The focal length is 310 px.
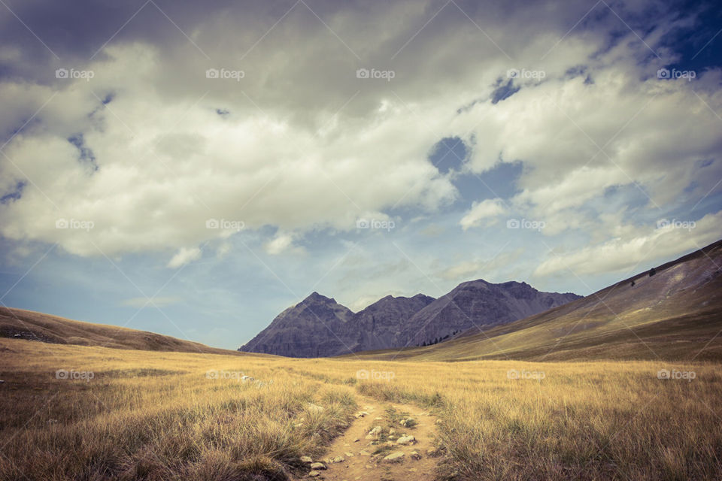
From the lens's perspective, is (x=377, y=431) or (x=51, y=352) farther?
(x=51, y=352)

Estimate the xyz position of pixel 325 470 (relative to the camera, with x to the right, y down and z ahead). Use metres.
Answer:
(-0.69, 4.44, 5.99)

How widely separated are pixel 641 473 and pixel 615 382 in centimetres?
1277

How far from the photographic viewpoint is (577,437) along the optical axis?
235 inches

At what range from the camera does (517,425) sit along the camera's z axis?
6777mm

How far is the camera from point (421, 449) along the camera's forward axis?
23.1 feet

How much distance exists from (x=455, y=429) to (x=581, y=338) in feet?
271

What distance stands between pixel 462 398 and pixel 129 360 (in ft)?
125

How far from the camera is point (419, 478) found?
5441mm

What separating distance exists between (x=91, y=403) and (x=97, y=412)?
2091 millimetres

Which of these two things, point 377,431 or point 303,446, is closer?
point 303,446

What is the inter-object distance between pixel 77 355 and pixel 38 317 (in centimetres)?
4799

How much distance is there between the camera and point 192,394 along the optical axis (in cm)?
1059

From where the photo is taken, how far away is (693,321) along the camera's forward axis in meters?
56.4

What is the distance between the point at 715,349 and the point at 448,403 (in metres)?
38.8

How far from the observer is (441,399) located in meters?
12.1

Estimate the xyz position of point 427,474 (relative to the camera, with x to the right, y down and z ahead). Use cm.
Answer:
(119, 420, 556)

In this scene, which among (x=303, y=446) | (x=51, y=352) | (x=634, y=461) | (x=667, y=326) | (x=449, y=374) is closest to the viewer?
(x=634, y=461)

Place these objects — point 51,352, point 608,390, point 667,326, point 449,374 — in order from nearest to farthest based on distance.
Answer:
point 608,390
point 449,374
point 51,352
point 667,326

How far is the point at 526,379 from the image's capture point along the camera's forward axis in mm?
18391

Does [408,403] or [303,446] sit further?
[408,403]

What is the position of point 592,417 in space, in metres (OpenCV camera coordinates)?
(5.17, 3.96, 6.93)

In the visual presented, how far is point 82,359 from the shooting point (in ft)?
95.7
